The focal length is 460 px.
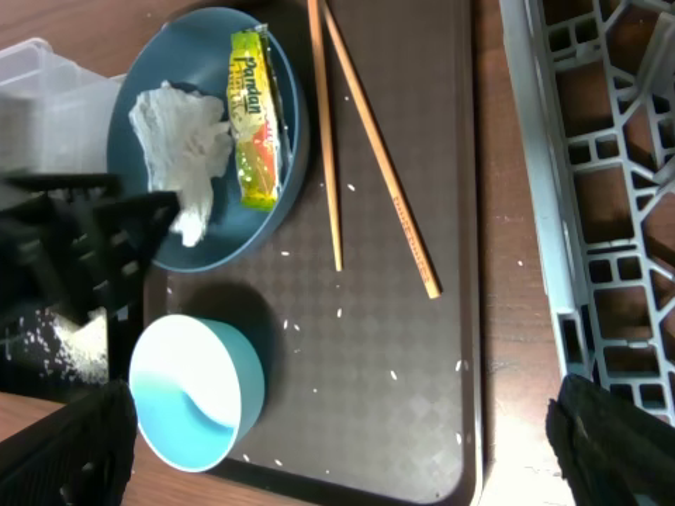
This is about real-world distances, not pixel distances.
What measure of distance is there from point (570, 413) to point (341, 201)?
25.7 cm

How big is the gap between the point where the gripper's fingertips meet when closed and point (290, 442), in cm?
28.7

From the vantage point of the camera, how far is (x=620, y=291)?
24.9 centimetres

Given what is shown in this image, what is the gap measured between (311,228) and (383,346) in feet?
0.336

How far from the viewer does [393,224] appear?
1.037 ft

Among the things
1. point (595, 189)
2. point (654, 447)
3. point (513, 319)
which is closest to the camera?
point (654, 447)

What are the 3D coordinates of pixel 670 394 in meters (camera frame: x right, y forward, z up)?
(0.168, 0.230, -0.072)

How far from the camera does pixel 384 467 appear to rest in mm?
318

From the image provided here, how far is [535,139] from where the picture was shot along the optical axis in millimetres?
184

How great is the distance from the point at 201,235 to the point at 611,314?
28.8 centimetres

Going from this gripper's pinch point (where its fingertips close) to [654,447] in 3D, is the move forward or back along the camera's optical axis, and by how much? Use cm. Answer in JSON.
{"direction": "back", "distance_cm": 2.8}

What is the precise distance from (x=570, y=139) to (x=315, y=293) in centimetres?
19.7

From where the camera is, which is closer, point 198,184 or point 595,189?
point 595,189

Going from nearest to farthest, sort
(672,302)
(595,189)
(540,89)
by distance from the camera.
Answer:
(540,89) → (672,302) → (595,189)

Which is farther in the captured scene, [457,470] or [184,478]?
[184,478]

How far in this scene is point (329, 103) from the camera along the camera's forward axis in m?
0.340

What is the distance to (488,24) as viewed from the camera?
286mm

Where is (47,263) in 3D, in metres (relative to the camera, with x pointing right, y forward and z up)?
(-0.147, 0.229, -0.005)

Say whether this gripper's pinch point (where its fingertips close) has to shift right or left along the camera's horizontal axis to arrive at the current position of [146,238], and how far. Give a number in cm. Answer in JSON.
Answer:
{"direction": "left", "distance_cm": 11.9}

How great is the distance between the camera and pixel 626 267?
0.243 metres

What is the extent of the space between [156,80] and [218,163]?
9.9 cm

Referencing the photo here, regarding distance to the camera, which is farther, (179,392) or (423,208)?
(179,392)

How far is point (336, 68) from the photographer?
1.103 ft

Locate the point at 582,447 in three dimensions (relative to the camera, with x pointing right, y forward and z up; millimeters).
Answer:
(46, 86, -37)

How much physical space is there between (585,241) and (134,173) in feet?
1.174

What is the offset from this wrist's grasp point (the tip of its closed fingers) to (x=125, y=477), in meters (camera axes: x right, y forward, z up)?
(-0.046, 0.004, -0.015)

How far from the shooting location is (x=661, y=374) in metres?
0.232
